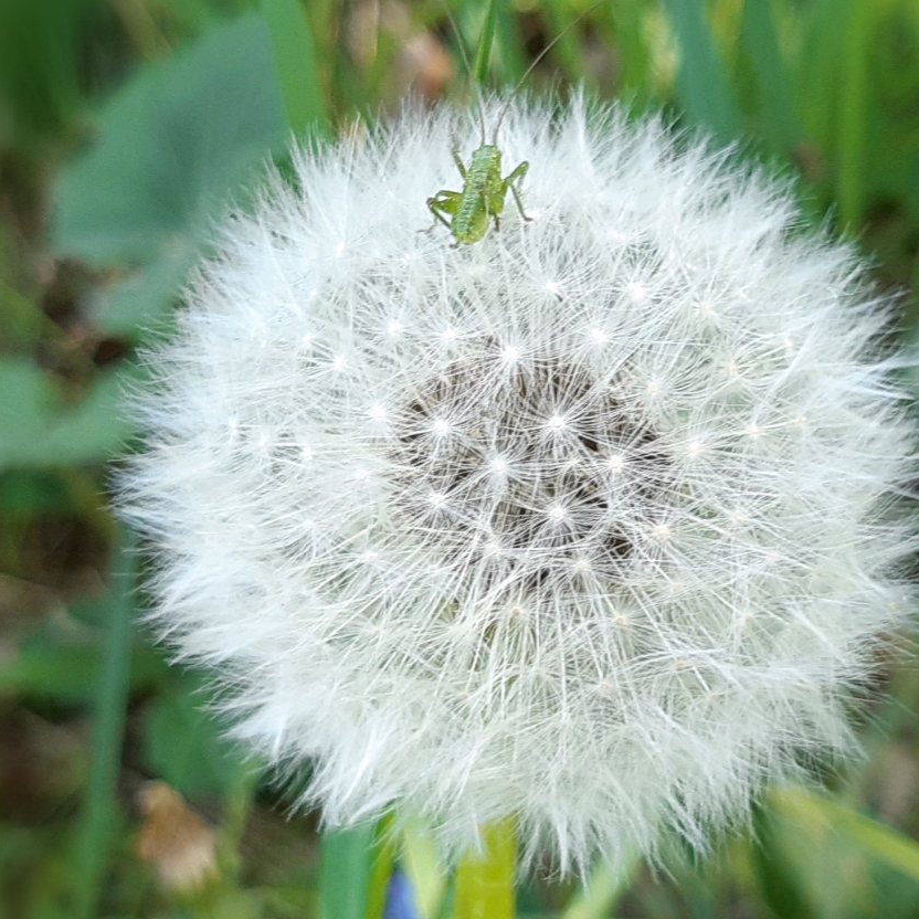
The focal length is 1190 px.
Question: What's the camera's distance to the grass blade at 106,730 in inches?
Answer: 6.5 in, roughly.

